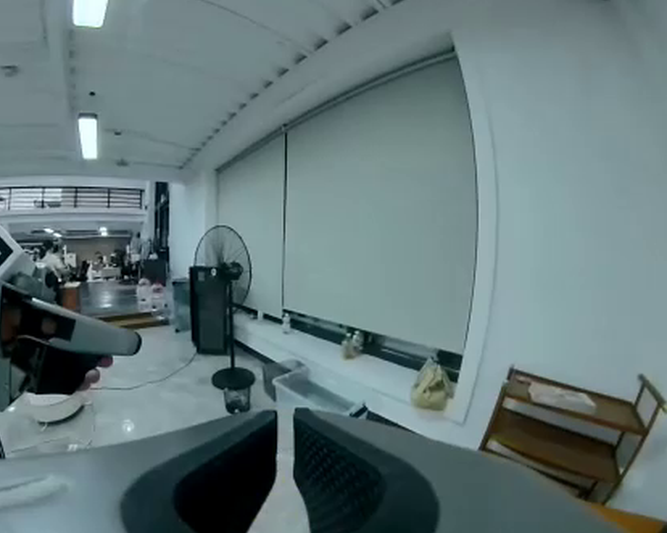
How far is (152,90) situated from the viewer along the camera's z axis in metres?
1.749

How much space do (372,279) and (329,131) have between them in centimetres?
134.4

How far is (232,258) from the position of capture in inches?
80.08

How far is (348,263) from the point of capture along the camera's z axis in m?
1.993

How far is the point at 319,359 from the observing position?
1.930m

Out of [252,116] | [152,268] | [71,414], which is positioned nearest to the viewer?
[71,414]

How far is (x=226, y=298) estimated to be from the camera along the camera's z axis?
2576 mm

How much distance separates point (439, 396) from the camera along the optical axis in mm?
1281

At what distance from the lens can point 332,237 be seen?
2099 mm

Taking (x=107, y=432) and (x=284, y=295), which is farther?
(x=284, y=295)

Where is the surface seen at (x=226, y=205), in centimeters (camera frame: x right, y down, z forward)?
(-155.4, -94.3, 335.2)

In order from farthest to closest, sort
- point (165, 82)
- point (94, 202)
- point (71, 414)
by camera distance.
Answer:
point (94, 202) > point (165, 82) > point (71, 414)

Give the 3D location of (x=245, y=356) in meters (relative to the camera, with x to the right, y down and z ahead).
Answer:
(-0.987, 1.041, 2.549)

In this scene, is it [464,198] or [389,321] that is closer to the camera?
[464,198]

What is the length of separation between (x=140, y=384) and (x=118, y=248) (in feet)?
19.500

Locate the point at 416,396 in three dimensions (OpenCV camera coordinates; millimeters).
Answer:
(511, 743, 1319)

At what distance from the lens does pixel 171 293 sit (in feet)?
11.252

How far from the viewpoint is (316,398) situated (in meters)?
1.832

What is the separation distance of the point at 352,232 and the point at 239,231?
5.961ft

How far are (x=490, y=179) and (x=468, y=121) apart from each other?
17.76 inches

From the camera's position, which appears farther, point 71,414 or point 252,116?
point 252,116

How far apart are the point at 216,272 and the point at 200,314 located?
0.968 metres

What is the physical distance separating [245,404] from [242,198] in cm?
250.1
